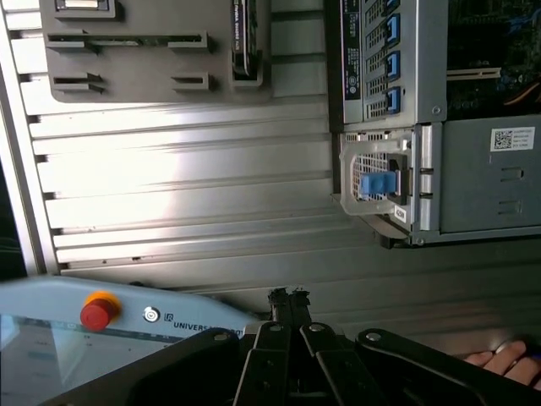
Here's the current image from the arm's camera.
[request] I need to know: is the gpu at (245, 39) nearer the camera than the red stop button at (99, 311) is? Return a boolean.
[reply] true
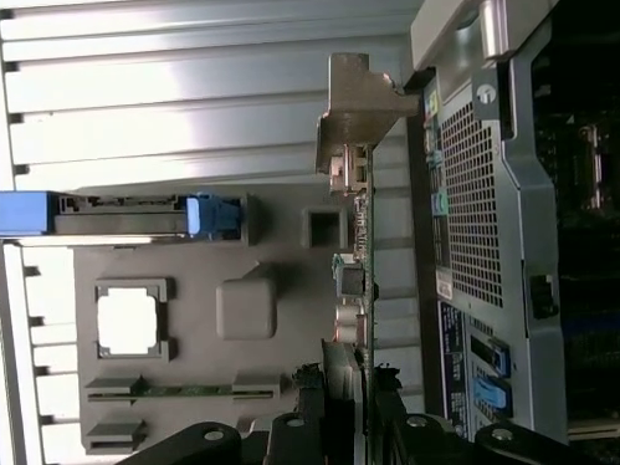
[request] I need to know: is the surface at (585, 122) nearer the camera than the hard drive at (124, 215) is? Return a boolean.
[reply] false
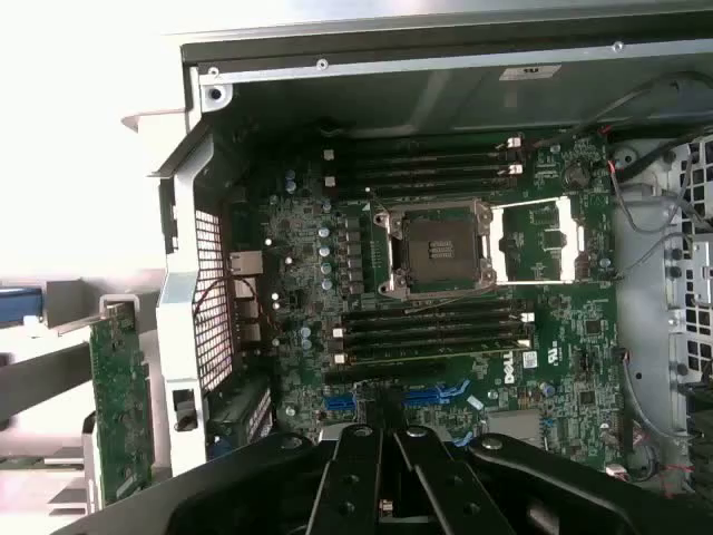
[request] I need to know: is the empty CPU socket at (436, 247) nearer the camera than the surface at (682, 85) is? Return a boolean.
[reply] false
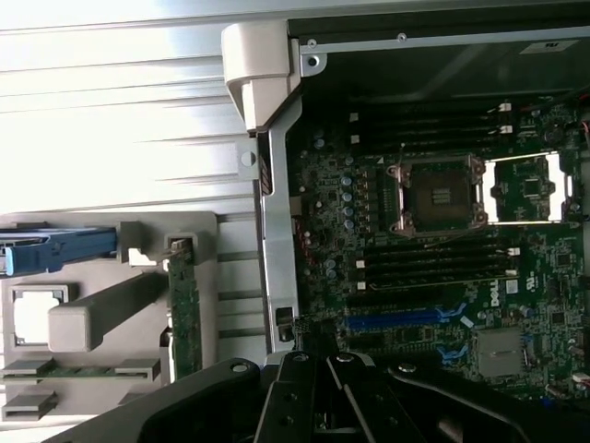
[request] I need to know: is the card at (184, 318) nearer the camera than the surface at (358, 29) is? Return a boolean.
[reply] false
